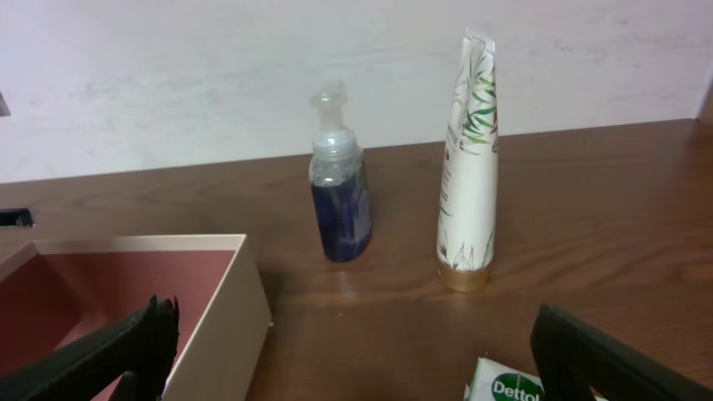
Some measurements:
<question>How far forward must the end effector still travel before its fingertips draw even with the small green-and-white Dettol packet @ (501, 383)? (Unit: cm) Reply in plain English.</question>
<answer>Projected onto the approach axis, the distance from the fingertips to the small green-and-white Dettol packet @ (501, 383) comes to 7.9 cm.</answer>
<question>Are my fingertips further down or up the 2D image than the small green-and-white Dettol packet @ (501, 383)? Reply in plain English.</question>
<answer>The fingertips are further up in the 2D image.</answer>
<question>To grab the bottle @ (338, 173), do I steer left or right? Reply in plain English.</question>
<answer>To center on the bottle @ (338, 173), the arm must translate left.</answer>
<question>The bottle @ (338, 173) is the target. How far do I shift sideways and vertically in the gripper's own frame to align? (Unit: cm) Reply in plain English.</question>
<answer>The in-plane displacement from the gripper axis to the bottle @ (338, 173) amounts to 1.5 cm to the left and 4.3 cm down.</answer>
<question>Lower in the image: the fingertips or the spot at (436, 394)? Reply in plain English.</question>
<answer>In the image, the spot at (436, 394) appears lower than the fingertips.</answer>
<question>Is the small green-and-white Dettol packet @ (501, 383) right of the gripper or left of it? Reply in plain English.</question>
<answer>The small green-and-white Dettol packet @ (501, 383) is positioned to the gripper's right.</answer>
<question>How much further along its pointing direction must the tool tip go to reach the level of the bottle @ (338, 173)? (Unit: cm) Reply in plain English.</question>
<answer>In the pointing direction, the distance still to close between the jaws and the bottle @ (338, 173) is 23.5 cm.</answer>
